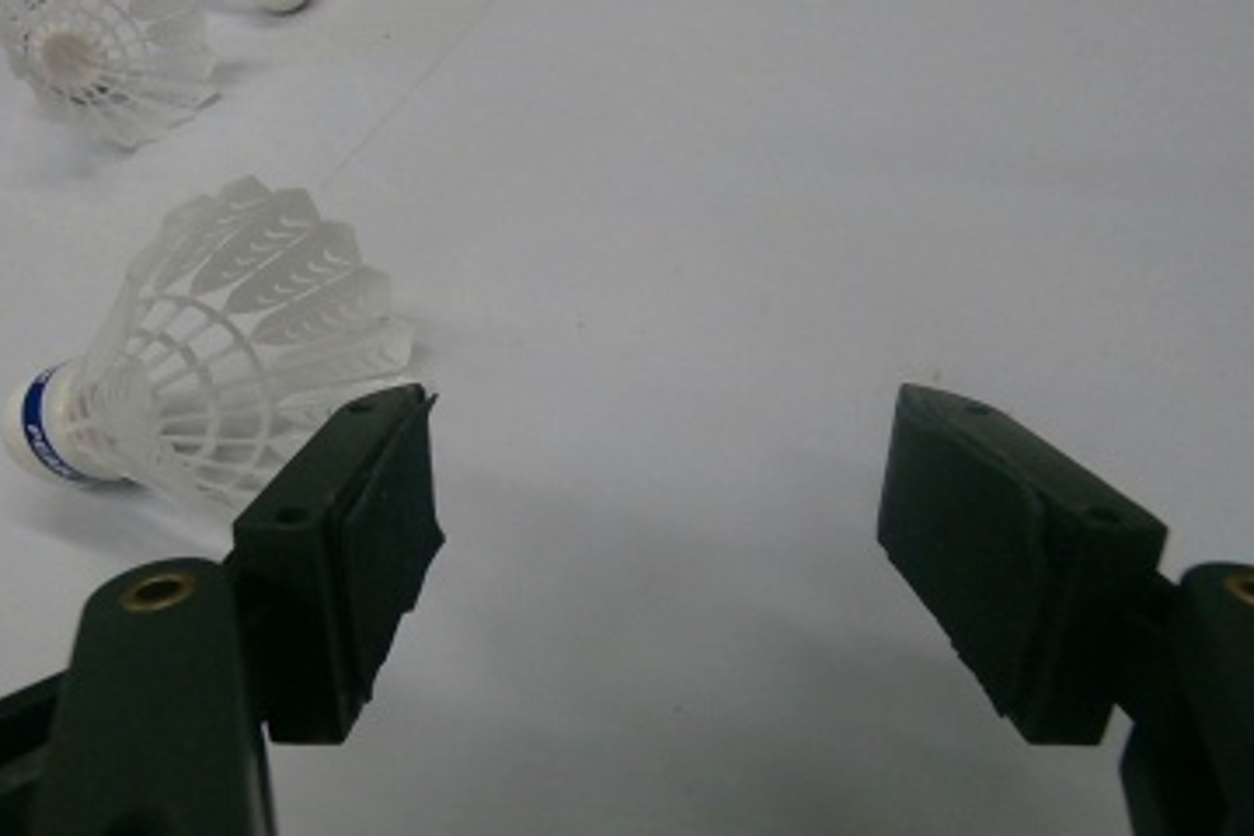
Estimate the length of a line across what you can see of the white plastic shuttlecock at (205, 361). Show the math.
Real size ≈ 7.4 cm
Endpoints: (55, 476), (354, 248)
Size in pixels = √((354 - 55)² + (476 - 248)²) = 376 px
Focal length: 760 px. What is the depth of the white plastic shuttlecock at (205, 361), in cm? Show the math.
Depth = focal length · real size / size in pixels = 760 · 7.4 / 376 = 15.0 cm
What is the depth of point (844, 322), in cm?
15.8
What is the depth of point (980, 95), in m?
0.202
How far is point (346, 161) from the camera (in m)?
0.229
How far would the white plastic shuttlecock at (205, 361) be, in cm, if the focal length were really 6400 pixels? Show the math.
Depth = focal length · real size / size in pixels = 6400 · 7.4 / 376 = 126.0 cm
